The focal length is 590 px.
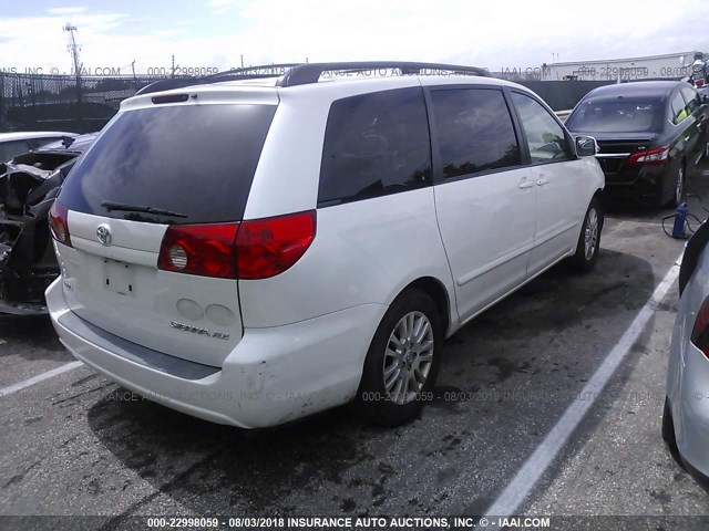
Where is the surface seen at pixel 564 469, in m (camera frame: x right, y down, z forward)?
(1.00, 0.98, 2.81)

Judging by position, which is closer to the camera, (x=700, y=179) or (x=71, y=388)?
(x=71, y=388)

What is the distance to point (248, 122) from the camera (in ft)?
8.50

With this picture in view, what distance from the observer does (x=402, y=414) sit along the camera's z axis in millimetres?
3168

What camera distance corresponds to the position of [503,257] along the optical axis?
3.95 metres

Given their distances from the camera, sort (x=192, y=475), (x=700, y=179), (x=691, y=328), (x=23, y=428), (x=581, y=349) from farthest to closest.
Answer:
(x=700, y=179), (x=581, y=349), (x=23, y=428), (x=192, y=475), (x=691, y=328)

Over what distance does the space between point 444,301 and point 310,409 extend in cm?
115

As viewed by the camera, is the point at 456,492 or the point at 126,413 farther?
the point at 126,413

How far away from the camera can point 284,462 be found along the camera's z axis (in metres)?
2.93

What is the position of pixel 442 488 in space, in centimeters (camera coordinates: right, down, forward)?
(41, 103, 270)

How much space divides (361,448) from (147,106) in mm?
2080

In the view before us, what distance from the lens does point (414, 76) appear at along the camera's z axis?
3393mm

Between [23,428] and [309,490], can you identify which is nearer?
[309,490]

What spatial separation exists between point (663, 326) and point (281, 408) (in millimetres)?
3240

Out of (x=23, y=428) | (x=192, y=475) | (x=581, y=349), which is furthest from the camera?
(x=581, y=349)

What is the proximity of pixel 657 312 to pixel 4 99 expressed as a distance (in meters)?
15.0

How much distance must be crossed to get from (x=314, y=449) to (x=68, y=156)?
4179 mm

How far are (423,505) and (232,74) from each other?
2.74 m

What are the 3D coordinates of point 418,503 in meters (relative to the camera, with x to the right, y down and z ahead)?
(0.28, 1.06, 2.61)

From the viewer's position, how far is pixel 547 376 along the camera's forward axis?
3.73 m

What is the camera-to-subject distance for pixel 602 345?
4.15 m

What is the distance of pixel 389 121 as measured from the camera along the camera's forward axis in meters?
3.11

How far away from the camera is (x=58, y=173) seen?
4.71 metres
